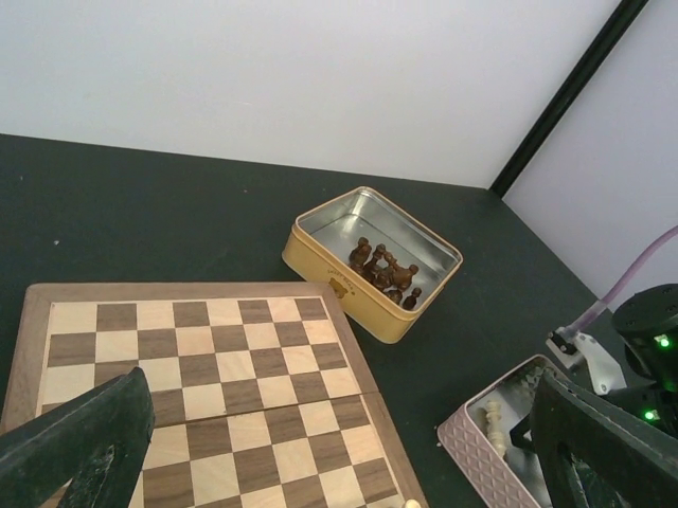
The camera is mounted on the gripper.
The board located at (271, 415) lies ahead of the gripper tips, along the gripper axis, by 0.18 m.
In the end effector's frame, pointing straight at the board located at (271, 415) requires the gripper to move down.
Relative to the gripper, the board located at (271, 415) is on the left.
